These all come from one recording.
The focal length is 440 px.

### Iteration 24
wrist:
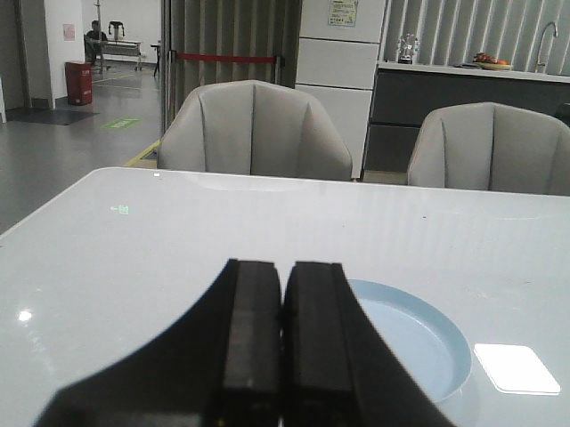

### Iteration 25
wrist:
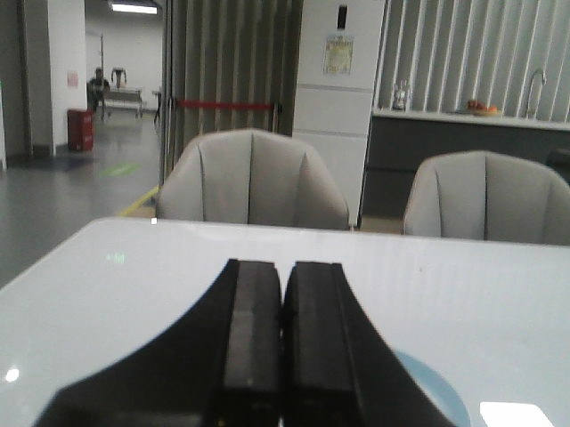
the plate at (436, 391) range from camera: 43.0 cm
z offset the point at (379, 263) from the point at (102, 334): 25.5 cm
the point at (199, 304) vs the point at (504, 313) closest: the point at (199, 304)
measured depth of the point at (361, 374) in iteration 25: 7.4 cm
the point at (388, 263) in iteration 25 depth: 75.3 cm
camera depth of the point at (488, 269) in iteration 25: 75.6 cm
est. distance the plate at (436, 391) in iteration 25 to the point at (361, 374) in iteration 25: 41.4 cm
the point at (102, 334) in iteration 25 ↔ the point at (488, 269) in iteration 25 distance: 61.3 cm
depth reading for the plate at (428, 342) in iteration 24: 42.6 cm
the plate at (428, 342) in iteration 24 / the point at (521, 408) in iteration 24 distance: 9.4 cm
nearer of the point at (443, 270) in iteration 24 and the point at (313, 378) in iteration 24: the point at (313, 378) in iteration 24
